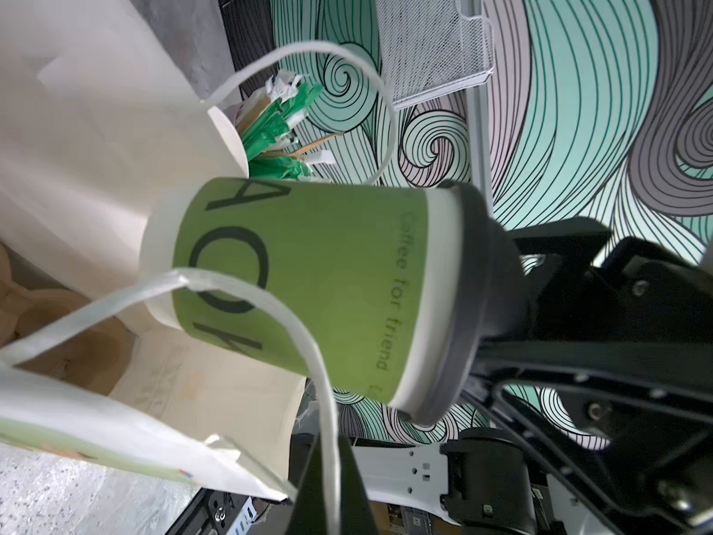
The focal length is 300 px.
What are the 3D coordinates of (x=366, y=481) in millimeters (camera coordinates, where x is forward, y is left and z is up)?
(362, -10, -244)

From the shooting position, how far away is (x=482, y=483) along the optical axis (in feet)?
0.99

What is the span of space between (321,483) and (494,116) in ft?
1.97

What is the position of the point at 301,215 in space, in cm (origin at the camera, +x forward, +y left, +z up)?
(9.7, 1.9, 1.6)

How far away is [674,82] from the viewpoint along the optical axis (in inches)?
18.74

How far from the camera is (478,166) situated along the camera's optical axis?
54.5cm

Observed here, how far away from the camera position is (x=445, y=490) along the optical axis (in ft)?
1.04

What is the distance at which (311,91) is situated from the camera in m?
0.35

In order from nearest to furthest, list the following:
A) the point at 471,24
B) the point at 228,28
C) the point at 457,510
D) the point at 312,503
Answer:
the point at 312,503 → the point at 457,510 → the point at 471,24 → the point at 228,28

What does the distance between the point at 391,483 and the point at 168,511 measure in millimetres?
280

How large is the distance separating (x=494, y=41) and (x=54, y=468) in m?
0.77

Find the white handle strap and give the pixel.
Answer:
(312, 352)

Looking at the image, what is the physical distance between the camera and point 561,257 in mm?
155

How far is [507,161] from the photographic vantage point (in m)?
0.56

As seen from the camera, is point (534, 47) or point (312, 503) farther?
point (534, 47)

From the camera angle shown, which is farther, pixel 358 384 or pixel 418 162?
pixel 418 162

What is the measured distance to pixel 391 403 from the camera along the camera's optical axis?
3.64 inches

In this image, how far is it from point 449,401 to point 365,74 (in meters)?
0.61
